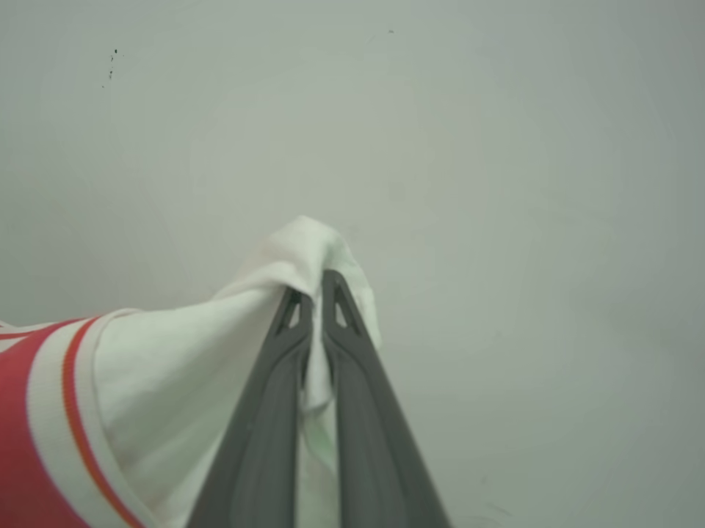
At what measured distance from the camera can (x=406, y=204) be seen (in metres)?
0.41

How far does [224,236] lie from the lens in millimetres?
431

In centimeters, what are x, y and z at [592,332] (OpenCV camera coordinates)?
(27.7, 8.0, 44.0)

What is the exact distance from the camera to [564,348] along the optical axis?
444 millimetres

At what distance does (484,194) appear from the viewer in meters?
0.41

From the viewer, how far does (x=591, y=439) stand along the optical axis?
0.47 meters

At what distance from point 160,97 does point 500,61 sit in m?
0.38

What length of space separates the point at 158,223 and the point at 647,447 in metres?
0.68

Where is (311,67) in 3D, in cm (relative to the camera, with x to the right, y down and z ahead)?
(-4.5, -21.9, 39.0)

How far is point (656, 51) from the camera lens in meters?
0.39

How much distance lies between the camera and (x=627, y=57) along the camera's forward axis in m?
0.39

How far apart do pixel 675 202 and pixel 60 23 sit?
74.1cm

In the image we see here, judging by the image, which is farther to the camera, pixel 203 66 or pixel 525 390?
pixel 525 390

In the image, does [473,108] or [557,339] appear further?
[557,339]

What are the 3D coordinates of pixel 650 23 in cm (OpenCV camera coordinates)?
(30.9, -25.0, 38.1)

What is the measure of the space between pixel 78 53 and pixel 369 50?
35.1 centimetres

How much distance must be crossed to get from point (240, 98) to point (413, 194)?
0.745 ft

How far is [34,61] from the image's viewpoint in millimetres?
391

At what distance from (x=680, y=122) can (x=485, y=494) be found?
50.0 cm

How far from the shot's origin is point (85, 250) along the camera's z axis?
43.9 cm
